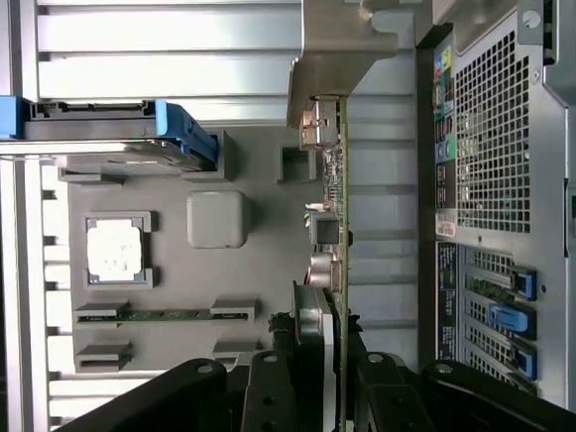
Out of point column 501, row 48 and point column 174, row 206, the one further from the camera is point column 174, row 206.
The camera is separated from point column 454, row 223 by 288 millimetres.
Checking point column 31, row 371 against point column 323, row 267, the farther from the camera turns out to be point column 31, row 371.
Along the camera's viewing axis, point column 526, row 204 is 202 millimetres out.
